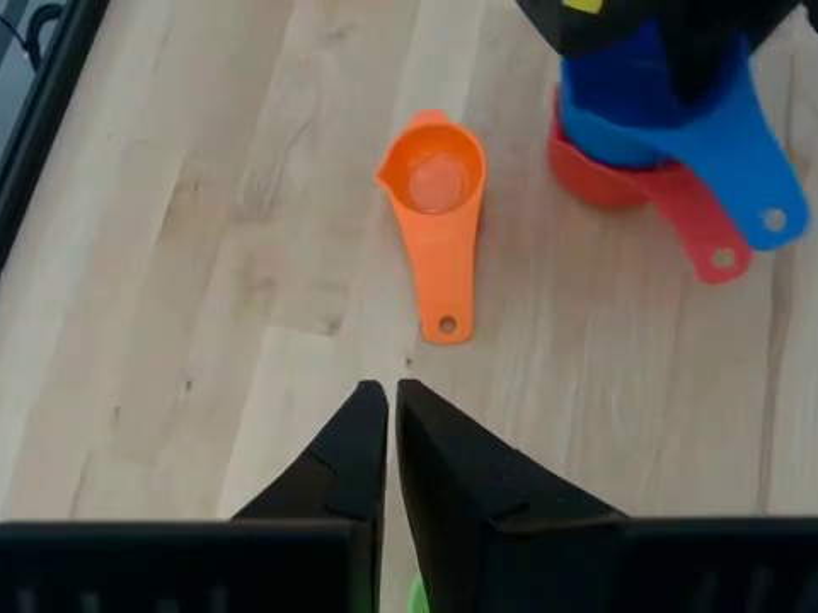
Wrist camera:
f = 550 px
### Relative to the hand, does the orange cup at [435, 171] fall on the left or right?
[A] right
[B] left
[A]

